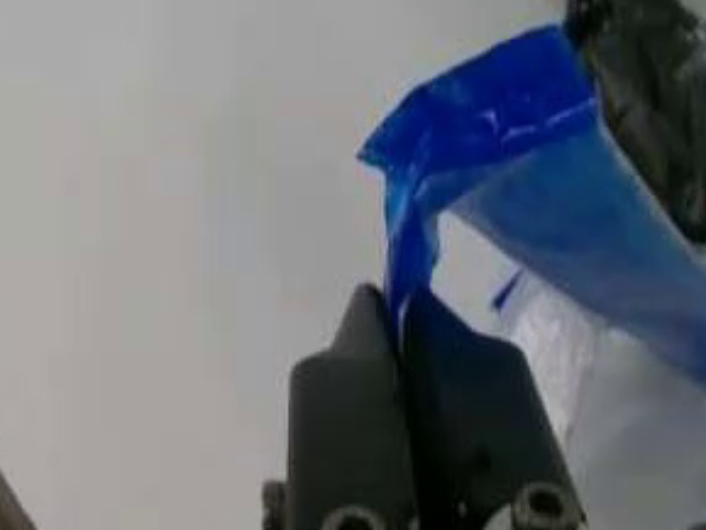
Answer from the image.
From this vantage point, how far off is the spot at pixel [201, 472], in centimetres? 72.6 cm
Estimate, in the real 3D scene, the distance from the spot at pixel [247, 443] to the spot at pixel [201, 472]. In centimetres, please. 6.7 cm
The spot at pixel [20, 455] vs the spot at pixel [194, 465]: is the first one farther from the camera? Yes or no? Yes
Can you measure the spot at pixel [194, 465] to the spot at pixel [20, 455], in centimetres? 25.1 cm
